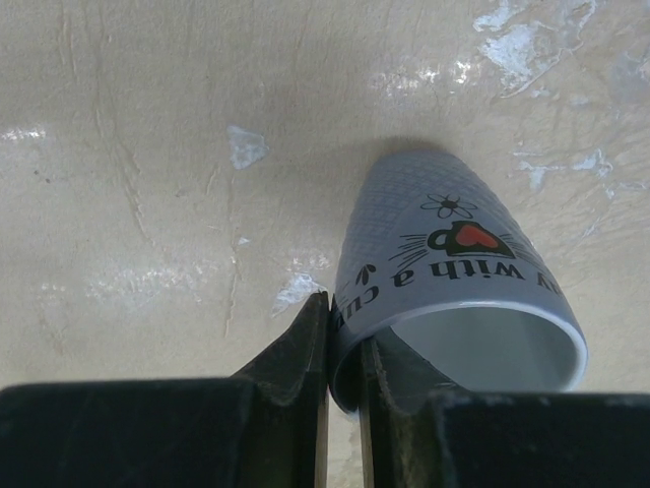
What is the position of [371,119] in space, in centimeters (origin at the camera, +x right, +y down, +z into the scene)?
(1.8, -4.9, 17.4)

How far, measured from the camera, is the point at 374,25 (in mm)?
160

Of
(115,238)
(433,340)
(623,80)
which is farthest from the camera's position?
(115,238)

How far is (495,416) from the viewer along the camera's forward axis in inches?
1.24

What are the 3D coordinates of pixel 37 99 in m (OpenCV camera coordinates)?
(-0.109, -0.055, 0.172)

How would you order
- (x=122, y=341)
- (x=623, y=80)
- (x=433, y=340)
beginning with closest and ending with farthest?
(x=433, y=340)
(x=623, y=80)
(x=122, y=341)

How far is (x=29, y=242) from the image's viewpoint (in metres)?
0.198

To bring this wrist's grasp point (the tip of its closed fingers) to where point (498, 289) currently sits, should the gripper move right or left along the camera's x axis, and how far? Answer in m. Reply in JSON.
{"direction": "right", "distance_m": 0.034}

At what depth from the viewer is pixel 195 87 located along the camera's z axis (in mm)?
170

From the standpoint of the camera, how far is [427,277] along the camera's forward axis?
0.105m

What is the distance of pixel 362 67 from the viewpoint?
0.166 m

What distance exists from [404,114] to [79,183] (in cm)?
13.6

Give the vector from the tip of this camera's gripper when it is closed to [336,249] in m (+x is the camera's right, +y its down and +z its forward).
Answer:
(-0.001, -0.026, 0.052)

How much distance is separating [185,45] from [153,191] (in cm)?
6.0

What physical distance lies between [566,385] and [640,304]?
13.7 cm

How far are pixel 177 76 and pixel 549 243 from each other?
0.569 feet

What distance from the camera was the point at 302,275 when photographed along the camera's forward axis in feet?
0.672

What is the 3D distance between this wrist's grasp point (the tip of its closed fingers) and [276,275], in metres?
0.065

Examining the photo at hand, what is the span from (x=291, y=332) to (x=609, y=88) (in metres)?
0.160

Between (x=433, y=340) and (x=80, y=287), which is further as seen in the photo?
(x=80, y=287)

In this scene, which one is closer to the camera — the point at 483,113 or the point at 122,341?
the point at 483,113

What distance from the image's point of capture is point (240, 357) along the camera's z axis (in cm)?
22.5

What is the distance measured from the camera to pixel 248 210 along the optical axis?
0.628 ft

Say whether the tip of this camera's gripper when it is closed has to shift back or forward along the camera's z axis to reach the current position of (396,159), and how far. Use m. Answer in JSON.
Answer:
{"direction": "forward", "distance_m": 0.025}

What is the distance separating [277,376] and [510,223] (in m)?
0.086

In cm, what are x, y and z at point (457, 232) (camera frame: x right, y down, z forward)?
(3.5, -0.3, 11.6)
